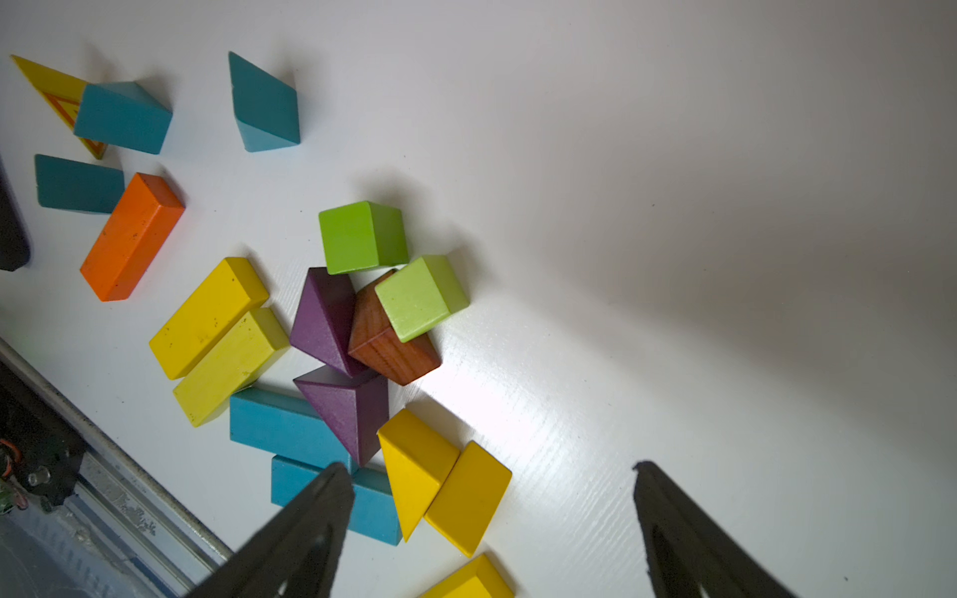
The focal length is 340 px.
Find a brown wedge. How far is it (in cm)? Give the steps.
Position in the image: (394, 355)
Endpoints: (359, 293), (409, 383)
Apparent size = sqrt((409 - 359)^2 + (383 - 293)^2) = 103 px
Real size: about 5.5 cm
Distance = focal length * real size / apparent size = 340 * 5.5 / 103 = 18.2 cm
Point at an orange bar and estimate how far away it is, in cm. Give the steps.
Position in the image: (132, 234)
Endpoints: (96, 295), (165, 182)
Apparent size = sqrt((165 - 96)^2 + (295 - 182)^2) = 132 px
Real size: about 9.1 cm
Distance = focal length * real size / apparent size = 340 * 9.1 / 132 = 23.4 cm
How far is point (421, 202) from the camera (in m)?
0.183
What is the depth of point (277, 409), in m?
0.205
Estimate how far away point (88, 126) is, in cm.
18.9
